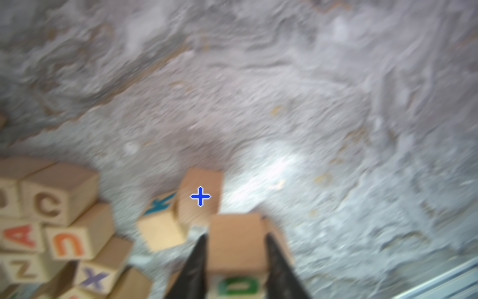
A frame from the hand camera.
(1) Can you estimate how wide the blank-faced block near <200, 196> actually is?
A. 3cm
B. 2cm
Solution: A
